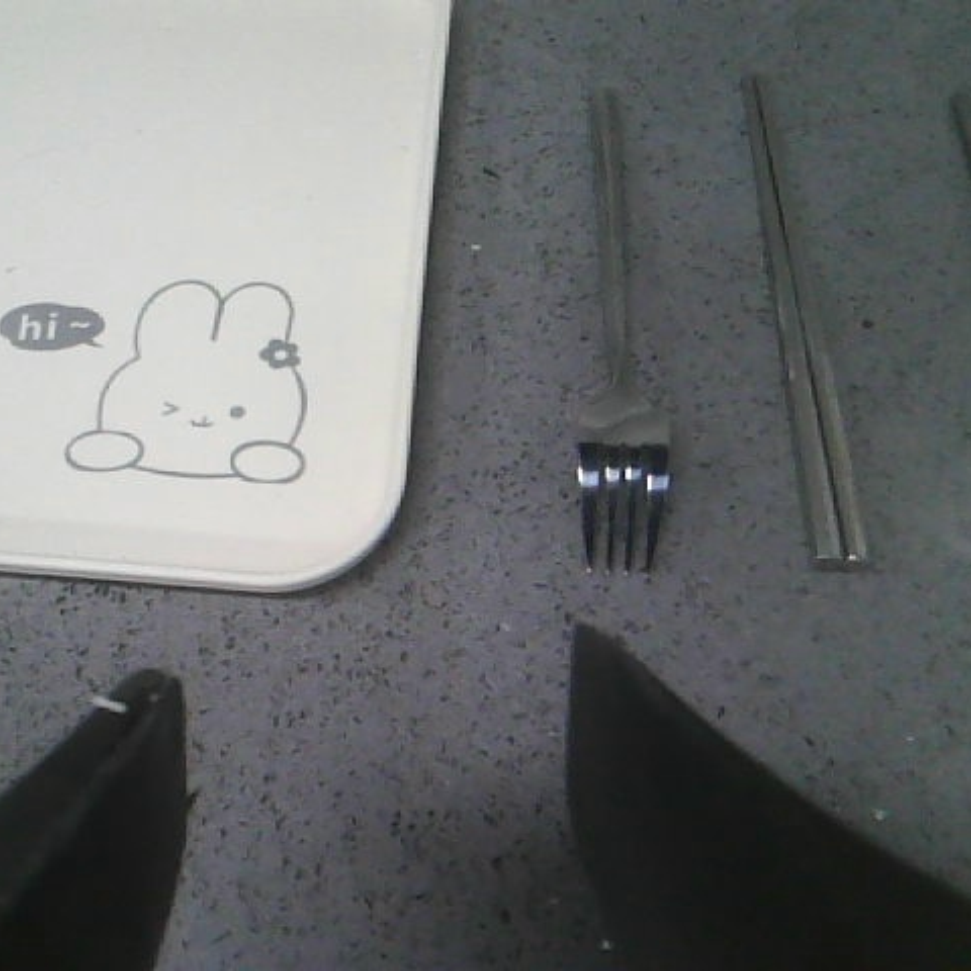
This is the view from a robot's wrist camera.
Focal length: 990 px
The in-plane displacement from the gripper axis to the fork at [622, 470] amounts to 6.6 centimeters to the right and 2.5 centimeters down.
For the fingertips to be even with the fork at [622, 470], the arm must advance 15.3 centimeters.
